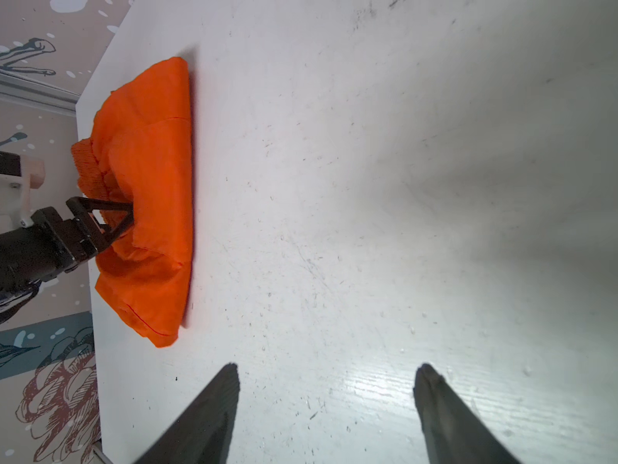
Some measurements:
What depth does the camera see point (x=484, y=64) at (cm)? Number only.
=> 12.5
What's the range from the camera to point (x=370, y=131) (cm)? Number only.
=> 16.7
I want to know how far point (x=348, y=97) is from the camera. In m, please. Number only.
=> 0.176
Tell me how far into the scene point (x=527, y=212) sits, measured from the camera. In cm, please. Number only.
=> 11.7
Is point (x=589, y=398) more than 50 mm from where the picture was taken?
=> yep
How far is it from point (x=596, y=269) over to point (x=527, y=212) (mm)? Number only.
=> 34
